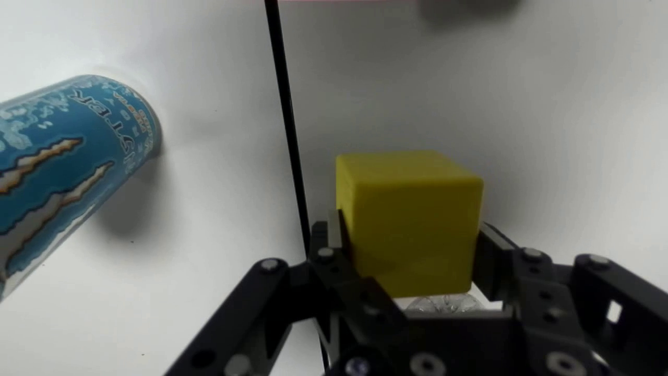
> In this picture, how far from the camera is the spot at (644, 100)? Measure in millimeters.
236 mm
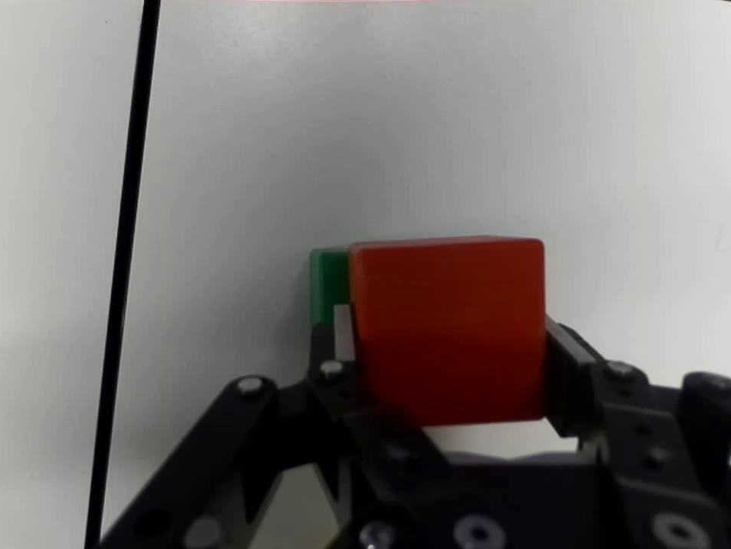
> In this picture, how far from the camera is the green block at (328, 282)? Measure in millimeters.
195 mm
